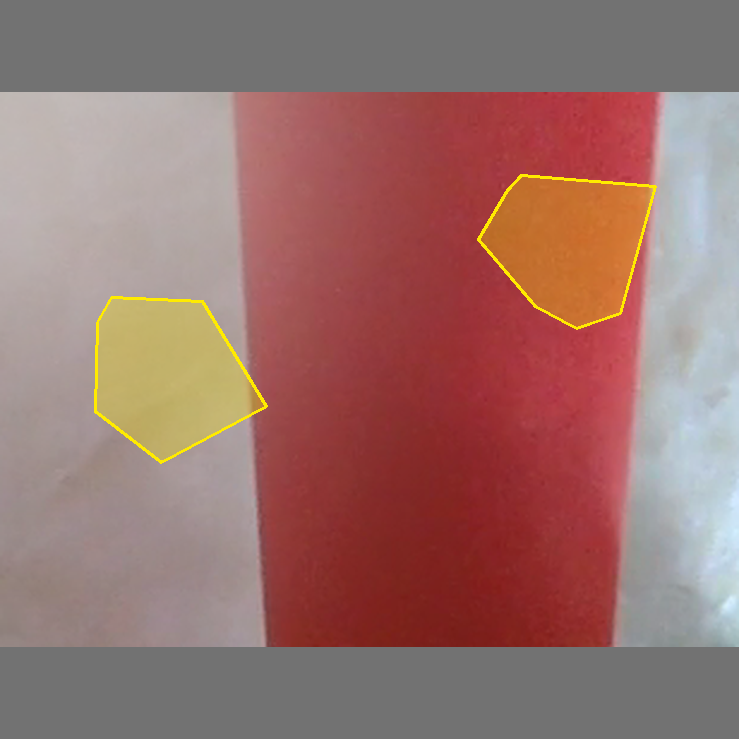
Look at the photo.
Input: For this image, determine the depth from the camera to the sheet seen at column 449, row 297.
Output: 4.1 centimeters
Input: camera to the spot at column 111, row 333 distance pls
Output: 14.6 centimeters
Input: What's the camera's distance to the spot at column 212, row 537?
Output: 16.6 centimeters
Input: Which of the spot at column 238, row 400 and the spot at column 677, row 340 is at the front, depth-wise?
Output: the spot at column 238, row 400
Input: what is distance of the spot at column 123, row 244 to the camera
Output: 14.5 centimeters
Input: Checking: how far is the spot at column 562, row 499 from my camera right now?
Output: 4.5 centimeters
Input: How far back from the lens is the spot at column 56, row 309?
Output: 13.8 centimeters
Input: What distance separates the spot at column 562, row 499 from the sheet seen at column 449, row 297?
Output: 1.2 centimeters
